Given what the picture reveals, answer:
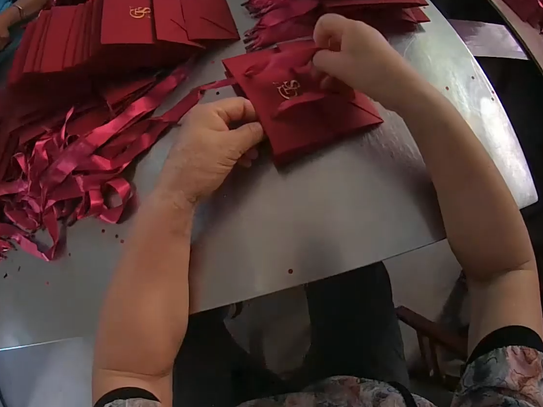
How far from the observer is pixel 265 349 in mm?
928

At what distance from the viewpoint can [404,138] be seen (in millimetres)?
325

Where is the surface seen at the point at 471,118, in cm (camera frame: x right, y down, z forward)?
(26.9, -12.3, 32.3)

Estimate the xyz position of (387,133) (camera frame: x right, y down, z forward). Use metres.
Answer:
(0.135, -0.084, 0.325)

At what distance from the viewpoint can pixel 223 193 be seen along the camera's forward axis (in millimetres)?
347

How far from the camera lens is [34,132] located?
0.321 meters

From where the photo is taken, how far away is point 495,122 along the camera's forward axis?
32.0 centimetres

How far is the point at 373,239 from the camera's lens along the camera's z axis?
320 millimetres

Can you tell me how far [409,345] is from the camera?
2.906 ft

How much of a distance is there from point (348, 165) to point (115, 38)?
317 millimetres

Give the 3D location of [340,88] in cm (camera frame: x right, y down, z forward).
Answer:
(8.0, -13.0, 31.4)

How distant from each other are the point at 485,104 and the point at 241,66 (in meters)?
0.327

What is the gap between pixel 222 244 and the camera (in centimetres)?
32.5

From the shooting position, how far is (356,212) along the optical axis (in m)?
0.324
